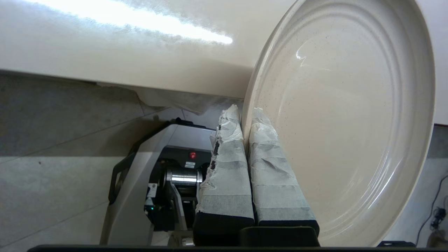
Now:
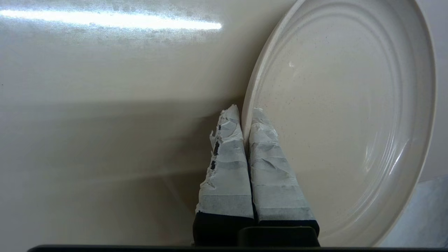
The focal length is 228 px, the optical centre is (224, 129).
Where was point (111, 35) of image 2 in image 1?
out of view
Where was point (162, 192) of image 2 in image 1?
hidden
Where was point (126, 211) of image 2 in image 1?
hidden
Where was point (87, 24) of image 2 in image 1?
out of view
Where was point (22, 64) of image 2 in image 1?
out of view
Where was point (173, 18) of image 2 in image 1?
out of view
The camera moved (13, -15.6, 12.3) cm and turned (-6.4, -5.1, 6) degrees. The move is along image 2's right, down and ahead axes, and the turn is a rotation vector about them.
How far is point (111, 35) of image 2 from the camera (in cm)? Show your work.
Same point in image 1: out of view, so can't triangulate
Estimated depth ≈ 11.8 cm
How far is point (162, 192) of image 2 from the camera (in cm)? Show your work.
Same point in image 1: hidden, so can't triangulate
Estimated depth ≈ 14.6 cm
